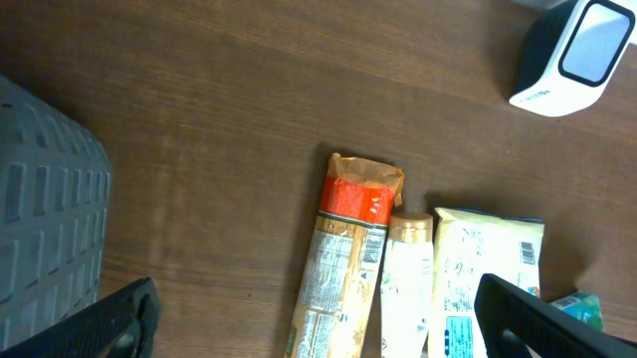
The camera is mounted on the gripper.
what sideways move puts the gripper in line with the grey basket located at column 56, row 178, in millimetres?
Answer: left by 156 mm
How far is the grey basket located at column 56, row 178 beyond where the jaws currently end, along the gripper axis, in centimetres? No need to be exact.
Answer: 10 cm
